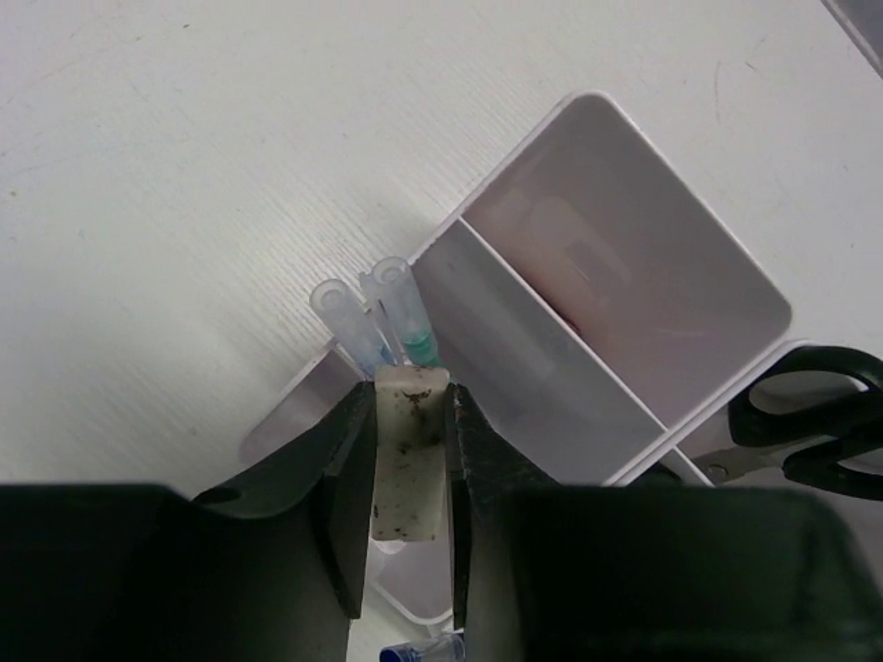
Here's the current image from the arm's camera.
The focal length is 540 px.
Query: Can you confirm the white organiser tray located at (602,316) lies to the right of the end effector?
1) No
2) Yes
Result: 2
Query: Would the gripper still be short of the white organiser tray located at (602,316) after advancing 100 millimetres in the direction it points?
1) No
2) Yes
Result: 1
